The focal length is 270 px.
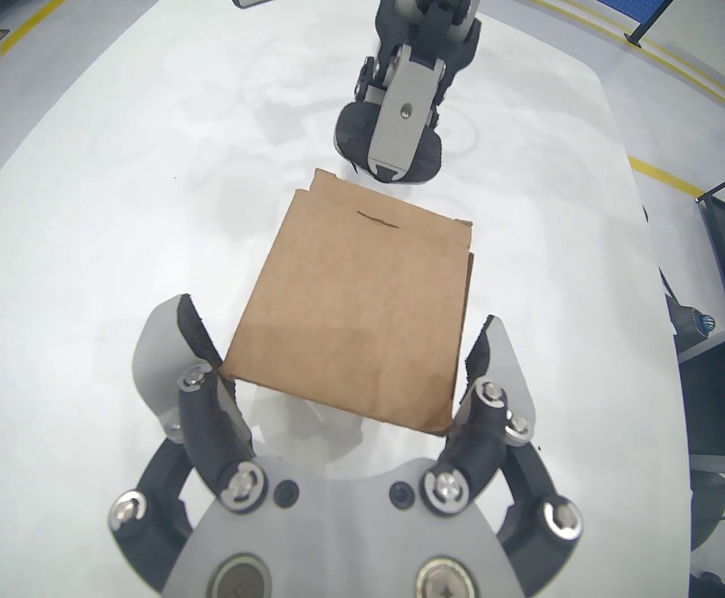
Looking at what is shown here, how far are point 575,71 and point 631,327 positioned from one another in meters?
0.416

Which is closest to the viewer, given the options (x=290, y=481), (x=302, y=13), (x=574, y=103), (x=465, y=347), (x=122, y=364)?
(x=290, y=481)

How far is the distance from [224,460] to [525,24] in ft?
9.538

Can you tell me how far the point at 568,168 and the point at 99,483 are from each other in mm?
469

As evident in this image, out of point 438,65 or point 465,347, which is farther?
point 465,347

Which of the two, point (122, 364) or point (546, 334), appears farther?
point (546, 334)

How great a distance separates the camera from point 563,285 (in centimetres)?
22.6

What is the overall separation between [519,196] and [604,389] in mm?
181

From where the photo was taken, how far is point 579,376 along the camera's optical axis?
200 millimetres

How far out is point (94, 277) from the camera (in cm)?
16.3

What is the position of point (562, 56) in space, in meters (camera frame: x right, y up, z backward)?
(0.338, 0.388, -0.382)

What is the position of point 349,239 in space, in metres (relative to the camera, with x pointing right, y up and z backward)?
(0.001, 0.026, -0.111)

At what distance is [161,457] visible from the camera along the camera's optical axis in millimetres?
75

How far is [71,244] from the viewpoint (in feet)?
0.548

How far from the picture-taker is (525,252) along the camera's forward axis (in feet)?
0.758

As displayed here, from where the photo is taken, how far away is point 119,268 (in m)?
0.168

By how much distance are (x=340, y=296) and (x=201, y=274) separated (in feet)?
0.395

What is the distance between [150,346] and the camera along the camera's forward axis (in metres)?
0.081

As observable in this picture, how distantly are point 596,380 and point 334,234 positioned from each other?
237 millimetres

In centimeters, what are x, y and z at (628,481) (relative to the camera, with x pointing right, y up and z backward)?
(20.7, -13.0, -17.8)

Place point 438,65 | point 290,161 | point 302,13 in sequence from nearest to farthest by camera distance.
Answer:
1. point 438,65
2. point 290,161
3. point 302,13

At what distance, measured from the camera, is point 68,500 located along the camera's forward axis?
4.86 inches

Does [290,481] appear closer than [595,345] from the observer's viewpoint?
Yes
